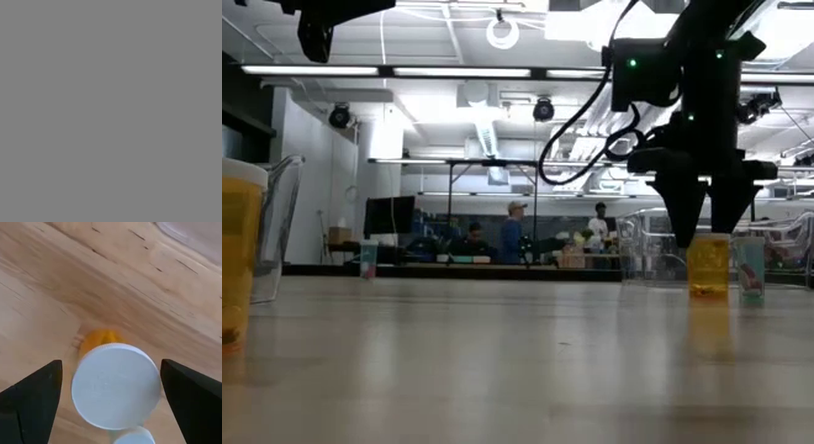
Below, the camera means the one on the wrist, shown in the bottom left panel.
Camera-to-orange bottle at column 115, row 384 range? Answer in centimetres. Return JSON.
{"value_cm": 10}
